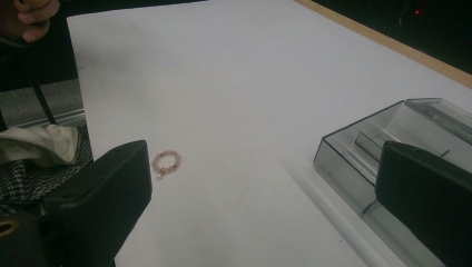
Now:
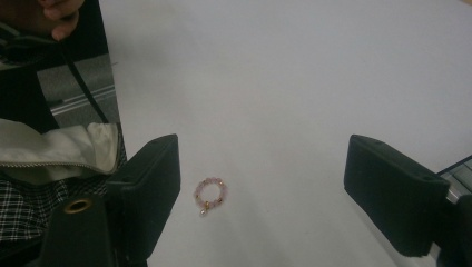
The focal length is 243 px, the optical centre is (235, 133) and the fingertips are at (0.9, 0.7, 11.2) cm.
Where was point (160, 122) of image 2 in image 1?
[122, 112]
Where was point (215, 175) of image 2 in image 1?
[171, 149]
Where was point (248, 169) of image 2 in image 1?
[200, 144]
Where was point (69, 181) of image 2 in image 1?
[27, 163]
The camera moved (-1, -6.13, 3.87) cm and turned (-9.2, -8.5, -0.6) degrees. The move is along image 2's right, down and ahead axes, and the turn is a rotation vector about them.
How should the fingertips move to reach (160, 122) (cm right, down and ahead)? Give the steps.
In image 1: (122, 112)
Lens distortion: small
Corrected for the turn = (122, 112) rotated by (9.2, 8.5, 0.6) degrees = (161, 73)
Disparity in y = 73 − 122 = -49 px
Pixels from centre = 73 − 133 = -60 px
Depth = (focal length × move down − pixels from centre × move ahead) ÷ disparity = (243 × (-6.13) − (-60) × 3.87) ÷ (-49) = (-1489.59 − (-232.2)) ÷ (-49) = -1257.39 ÷ (-49) = 25.7 cm
Right of the camera = (x − centre x) × depth ÷ focal length = (160 − 235) × 25.7 ÷ 243 = -7.9 cm
Down from the camera = (y − centre y) × depth ÷ focal length = (122 − 133) × 25.7 ÷ 243 = -1.2 cm
From the fingertips = (right, down, depth) − fingertips = (-7.9, -1.2, 25.7) − (0.9, 0.7, 11.2) = (-8.8, -1.9, 14.5) cm
Between the fingers? no
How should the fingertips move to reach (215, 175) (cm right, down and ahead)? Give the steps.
In image 1: (171, 149)
Lens distortion: small
Corrected for the turn = (171, 149) rotated by (9.2, 8.5, 0.6) degrees = (208, 109)
Disparity in y = 109 − 175 = -66 px
Pixels from centre = 109 − 133 = -24 px
Depth = (focal length × move down − pixels from centre × move ahead) ÷ disparity = (243 × (-6.13) − (-24) × 3.87) ÷ (-66) = (-1489.59 − (-92.88)) ÷ (-66) = -1396.71 ÷ (-66) = 21.2 cm
Right of the camera = (x − centre x) × depth ÷ focal length = (215 − 235) × 21.2 ÷ 243 = -1.7 cm
Down from the camera = (y − centre y) × depth ÷ focal length = (175 − 133) × 21.2 ÷ 243 = 3.7 cm
From the fingertips = (right, down, depth) − fingertips = (-1.7, 3.7, 21.2) − (0.9, 0.7, 11.2) = (-2.6, 3.0, 10.0) cm
Between the fingers? no
